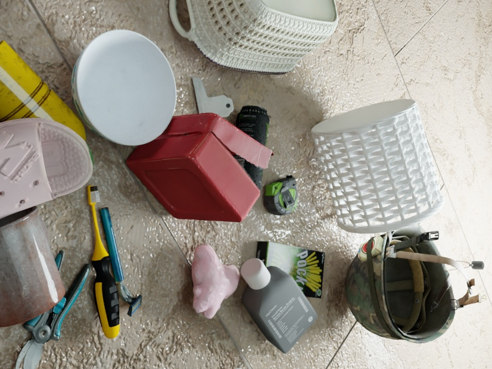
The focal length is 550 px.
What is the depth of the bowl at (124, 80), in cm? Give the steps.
Edges: (124, 29), (124, 145)
Physical size ≈ 14.9 cm
Apparent size = 145 - 29 = 116 px
Distance = focal length * physical size / apparent size = 550 * 14.9 / 116 = 70.6 cm
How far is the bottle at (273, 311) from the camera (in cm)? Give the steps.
Edges: (245, 261), (300, 338)
Physical size ≈ 14.6 cm
Apparent size = sqrt((300 - 245)^2 + (338 - 261)^2) = 95 px
Distance = focal length * physical size / apparent size = 550 * 14.6 / 95 = 84.5 cm
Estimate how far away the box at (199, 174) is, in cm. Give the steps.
Edges: (136, 147), (244, 219)
Physical size ≈ 17.2 cm
Apparent size = sqrt((244 - 136)^2 + (219 - 147)^2) = 130 px
Distance = focal length * physical size / apparent size = 550 * 17.2 / 130 = 72.8 cm
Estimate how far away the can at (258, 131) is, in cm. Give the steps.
Edges: (264, 108), (255, 183)
Physical size ≈ 12.0 cm
Apparent size = sqrt((264 - 255)^2 + (183 - 108)^2) = 76 px
Distance = focal length * physical size / apparent size = 550 * 12.0 / 76 = 86.8 cm
